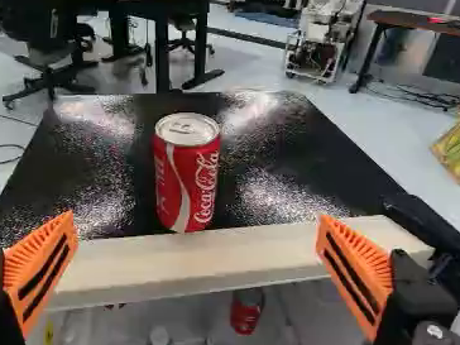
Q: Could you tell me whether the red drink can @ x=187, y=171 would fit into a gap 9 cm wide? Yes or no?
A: Yes
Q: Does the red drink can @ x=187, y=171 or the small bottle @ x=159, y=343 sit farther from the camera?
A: The small bottle
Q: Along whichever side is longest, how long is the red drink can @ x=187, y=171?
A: ~11.2 cm
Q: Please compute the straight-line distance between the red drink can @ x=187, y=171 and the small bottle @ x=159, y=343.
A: ~50.8 cm
